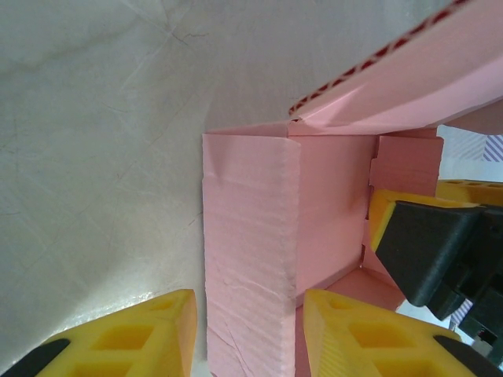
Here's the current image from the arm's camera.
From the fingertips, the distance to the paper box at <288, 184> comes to 3.9 cm.
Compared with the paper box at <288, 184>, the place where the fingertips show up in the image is lower.
